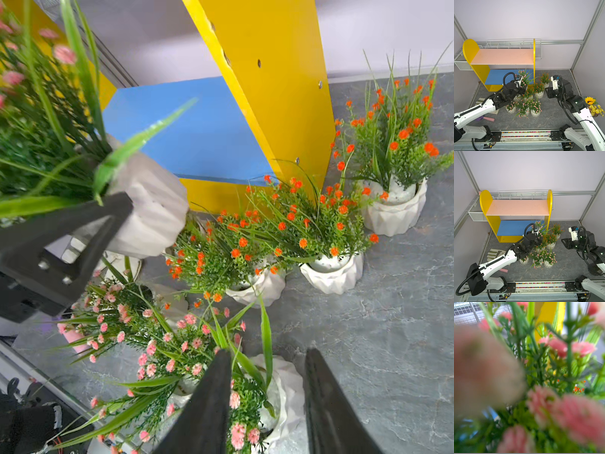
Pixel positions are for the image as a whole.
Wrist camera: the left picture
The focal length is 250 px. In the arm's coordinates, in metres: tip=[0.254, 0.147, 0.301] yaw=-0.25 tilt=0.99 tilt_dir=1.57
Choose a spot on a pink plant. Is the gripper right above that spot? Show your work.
Pink plant: pixel (151, 203)
Spot straight below the gripper: (342, 367)
Gap right in the image ~ -0.121 m
Gap up in the image ~ 0.115 m
Image right, in the arm's axes = (cos(yaw), sin(yaw)) = (cos(-0.25), sin(-0.25)) = (0.969, -0.247)
Image up, in the arm's axes = (-sin(yaw), cos(yaw)) = (0.247, 0.969)
Move = gap right * image right + gap up * image up = -0.121 * (0.969, -0.247) + 0.115 * (0.247, 0.969) = (-0.089, 0.141) m
Target = tip + move = (0.254, 0.147) + (-0.089, 0.141) = (0.165, 0.288) m
Distance to move = sqrt((-0.089)**2 + 0.141**2) = 0.167 m
Lined up (within 0.02 m)? 0.167 >= 0.02, so no
